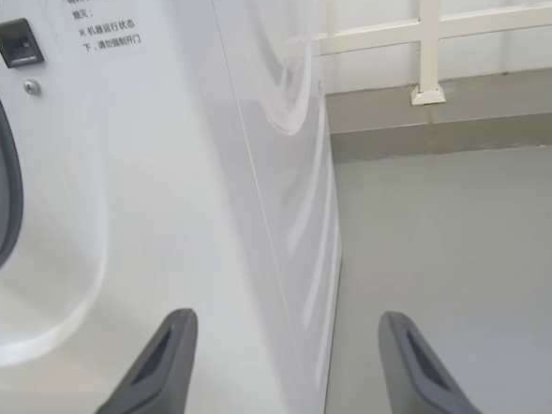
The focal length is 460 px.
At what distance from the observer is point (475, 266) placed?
0.668m

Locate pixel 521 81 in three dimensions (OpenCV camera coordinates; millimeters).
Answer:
(537, -274, 1025)

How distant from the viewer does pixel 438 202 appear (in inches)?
32.21

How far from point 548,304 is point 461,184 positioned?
32.3cm

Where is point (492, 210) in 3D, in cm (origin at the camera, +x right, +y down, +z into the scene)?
(36.3, 0.7, 77.1)

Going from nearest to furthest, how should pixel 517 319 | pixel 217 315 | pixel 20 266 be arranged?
pixel 217 315 → pixel 20 266 → pixel 517 319

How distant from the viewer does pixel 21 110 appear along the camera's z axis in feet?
0.852

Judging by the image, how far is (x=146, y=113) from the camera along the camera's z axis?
0.225m

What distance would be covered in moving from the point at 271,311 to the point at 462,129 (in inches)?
29.38

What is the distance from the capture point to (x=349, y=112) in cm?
103.9

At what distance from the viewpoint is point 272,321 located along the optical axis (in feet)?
1.020

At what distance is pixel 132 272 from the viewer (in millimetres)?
288

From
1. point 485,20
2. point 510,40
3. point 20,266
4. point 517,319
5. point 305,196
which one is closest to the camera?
point 20,266

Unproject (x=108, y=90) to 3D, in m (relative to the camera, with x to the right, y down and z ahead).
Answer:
(-0.079, -0.055, 0.221)

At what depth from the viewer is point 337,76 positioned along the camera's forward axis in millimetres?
1086

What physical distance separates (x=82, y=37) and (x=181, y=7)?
1.85 inches

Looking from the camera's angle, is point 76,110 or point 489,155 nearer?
point 76,110

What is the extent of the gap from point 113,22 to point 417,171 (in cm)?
80.0

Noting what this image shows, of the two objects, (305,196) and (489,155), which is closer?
(305,196)

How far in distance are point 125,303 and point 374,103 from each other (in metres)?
0.867

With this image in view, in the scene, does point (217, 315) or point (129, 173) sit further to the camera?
point (217, 315)

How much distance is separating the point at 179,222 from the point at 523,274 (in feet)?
1.810

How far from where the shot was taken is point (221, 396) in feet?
1.152
